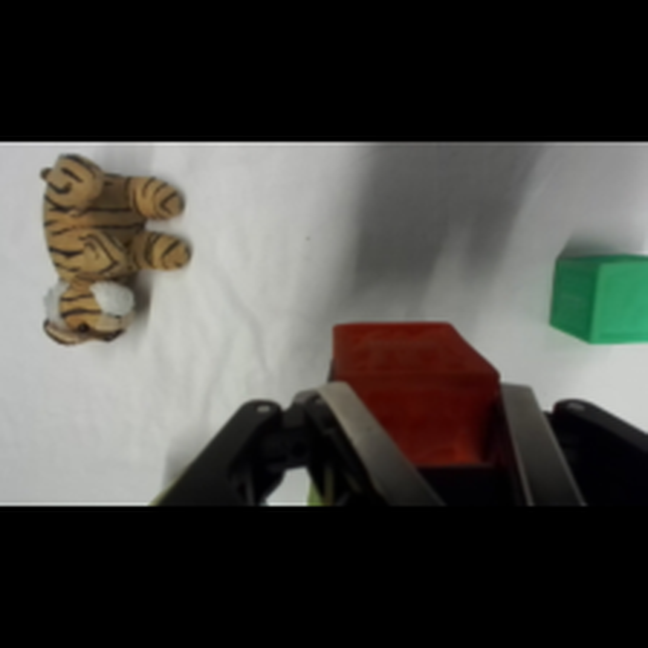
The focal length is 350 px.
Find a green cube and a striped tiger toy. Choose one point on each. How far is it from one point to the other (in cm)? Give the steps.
Green cube: at (597, 299), depth ≈ 23.5 cm
Striped tiger toy: at (96, 238), depth ≈ 22.8 cm
Offset across the image ≈ 33.3 cm
Depth offset = 23.5 - 22.8 = 0.7 cm
Distance = √(offset across the image² + depth offset²) = √(33.3² + 0.7²) = 33.3 cm
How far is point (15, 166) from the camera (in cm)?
28.6
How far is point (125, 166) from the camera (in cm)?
28.1
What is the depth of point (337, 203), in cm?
27.7
